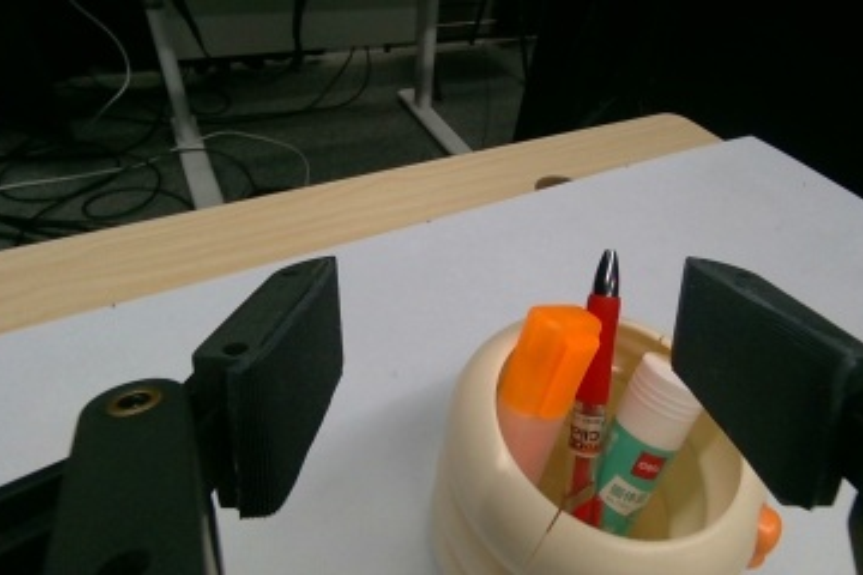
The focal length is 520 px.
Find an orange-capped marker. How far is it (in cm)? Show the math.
Position in the image: (550, 360)
Opposite edges: (501, 370), (573, 402)
Size in the image = √((573 - 501)² + (402 - 370)²) = 79 px
Physical size ≈ 2.6 cm
Distance = focal length · physical size / size in the image = 520 · 2.6 / 79 = 17.1 cm
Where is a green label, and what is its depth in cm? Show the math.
Position in the image: (646, 437)
Opposite edges: (612, 431), (668, 462)
Size in the image = √((668 - 612)² + (462 - 431)²) = 64 px
Physical size ≈ 2.2 cm
Distance = focal length · physical size / size in the image = 520 · 2.2 / 64 = 17.9 cm
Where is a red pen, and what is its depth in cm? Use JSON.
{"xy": [600, 365], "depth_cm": 17.7}
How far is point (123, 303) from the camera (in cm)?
28.7
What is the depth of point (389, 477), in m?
0.237
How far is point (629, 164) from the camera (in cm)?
51.3
